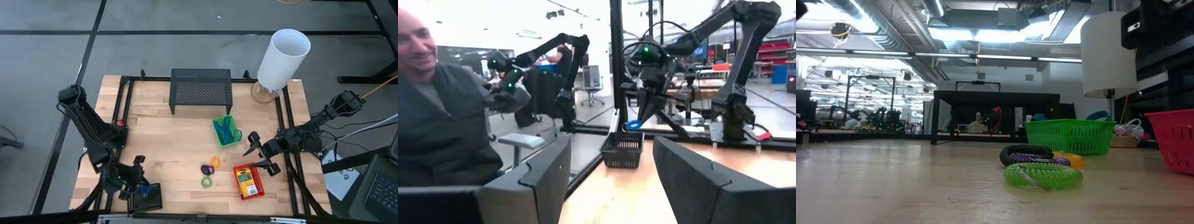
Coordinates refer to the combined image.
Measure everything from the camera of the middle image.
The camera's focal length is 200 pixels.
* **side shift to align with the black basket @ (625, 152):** Right by 0.063 metres.
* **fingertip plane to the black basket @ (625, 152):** 0.344 metres.
